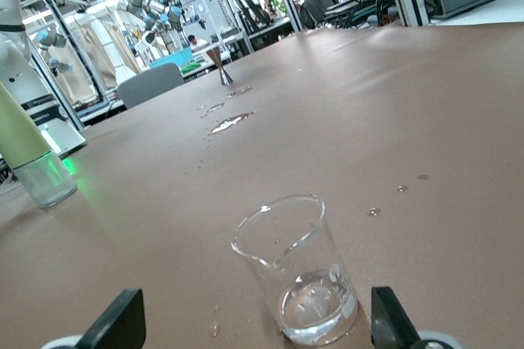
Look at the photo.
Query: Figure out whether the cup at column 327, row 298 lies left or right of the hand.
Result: Right.
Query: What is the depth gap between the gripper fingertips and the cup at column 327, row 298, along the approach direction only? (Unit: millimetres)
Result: About 19 mm.
